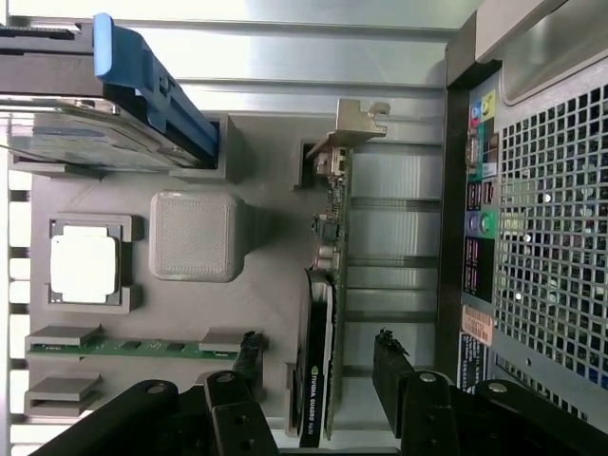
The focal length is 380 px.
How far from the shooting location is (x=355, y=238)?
10.41 inches

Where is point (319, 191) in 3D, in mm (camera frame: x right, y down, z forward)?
(11, -28, 258)

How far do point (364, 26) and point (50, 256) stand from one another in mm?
267

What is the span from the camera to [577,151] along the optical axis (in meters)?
0.149

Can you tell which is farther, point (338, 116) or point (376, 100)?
point (376, 100)

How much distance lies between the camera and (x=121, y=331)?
257 millimetres

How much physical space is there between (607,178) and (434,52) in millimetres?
165

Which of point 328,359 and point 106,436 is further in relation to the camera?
point 328,359

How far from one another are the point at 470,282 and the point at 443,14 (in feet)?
0.607

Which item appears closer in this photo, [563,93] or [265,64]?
[563,93]

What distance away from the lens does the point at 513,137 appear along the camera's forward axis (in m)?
0.194

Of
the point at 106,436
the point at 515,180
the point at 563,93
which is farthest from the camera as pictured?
the point at 515,180

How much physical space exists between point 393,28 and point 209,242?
0.223 meters

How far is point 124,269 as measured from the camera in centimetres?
25.0

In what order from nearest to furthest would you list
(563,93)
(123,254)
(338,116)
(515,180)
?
(338,116)
(563,93)
(515,180)
(123,254)

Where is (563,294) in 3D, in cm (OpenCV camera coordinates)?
(11.0, 2.6, 15.6)

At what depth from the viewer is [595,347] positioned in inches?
5.42

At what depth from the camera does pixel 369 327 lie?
267mm

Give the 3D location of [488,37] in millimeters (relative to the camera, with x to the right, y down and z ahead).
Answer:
(96, -101, 192)

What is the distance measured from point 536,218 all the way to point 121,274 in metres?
0.243

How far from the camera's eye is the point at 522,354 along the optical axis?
18.2 centimetres

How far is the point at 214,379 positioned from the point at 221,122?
155 mm

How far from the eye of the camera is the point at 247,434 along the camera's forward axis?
0.076 meters
